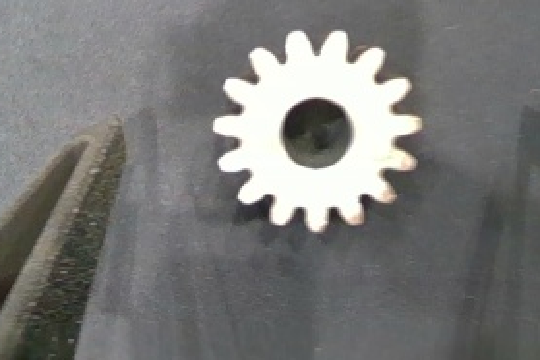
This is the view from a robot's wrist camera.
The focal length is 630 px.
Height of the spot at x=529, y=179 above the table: 0.0 cm
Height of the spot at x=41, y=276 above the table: 7.3 cm
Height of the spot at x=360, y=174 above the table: 2.3 cm
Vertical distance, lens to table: 15.2 cm
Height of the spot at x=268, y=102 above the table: 2.0 cm
